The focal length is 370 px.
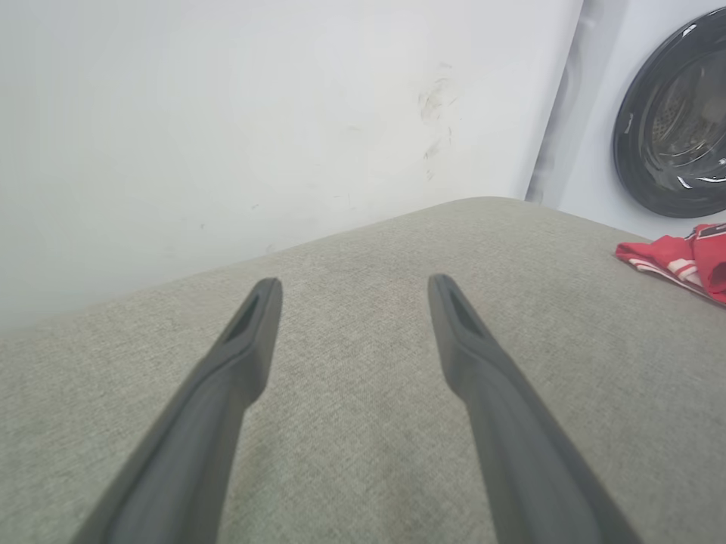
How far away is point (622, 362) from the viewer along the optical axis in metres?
0.21

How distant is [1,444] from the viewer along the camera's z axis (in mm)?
148

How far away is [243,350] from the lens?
0.255 feet

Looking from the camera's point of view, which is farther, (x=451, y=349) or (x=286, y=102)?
(x=286, y=102)

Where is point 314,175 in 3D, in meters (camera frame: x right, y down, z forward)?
(-0.071, -0.140, 0.536)

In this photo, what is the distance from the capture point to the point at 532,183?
99.8 centimetres

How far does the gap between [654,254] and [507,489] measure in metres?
0.37

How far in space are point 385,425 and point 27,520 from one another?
13.2 cm

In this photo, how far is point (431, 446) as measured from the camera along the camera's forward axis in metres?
0.16

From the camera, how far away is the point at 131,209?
1.276 ft

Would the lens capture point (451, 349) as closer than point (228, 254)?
Yes

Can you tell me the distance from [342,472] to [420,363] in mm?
74

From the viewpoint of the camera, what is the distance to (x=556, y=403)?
7.22 inches

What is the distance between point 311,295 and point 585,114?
0.89m

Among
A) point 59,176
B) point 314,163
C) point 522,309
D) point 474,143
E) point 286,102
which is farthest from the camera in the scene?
point 474,143

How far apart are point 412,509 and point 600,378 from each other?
0.437 feet

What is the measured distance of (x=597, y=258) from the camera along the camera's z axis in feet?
1.14

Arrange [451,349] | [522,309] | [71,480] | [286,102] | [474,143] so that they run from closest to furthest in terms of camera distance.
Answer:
[451,349], [71,480], [522,309], [286,102], [474,143]

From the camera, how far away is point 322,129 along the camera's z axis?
20.19 inches

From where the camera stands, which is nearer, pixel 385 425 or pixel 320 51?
pixel 385 425

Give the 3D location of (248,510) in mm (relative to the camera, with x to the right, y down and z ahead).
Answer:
(-40, 84, 132)

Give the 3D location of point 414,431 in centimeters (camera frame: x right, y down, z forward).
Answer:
(2.2, 7.0, 16.4)

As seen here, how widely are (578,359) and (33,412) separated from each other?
0.908 feet
